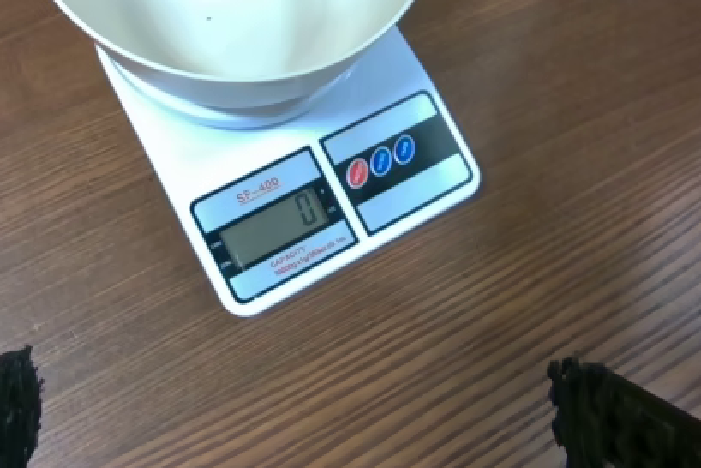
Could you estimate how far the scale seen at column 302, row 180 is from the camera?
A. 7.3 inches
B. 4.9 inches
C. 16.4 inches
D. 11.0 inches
D.
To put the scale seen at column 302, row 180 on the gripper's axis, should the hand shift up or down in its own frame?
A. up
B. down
B.
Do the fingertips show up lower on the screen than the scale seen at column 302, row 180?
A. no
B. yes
B.
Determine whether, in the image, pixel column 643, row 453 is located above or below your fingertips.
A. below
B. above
A.
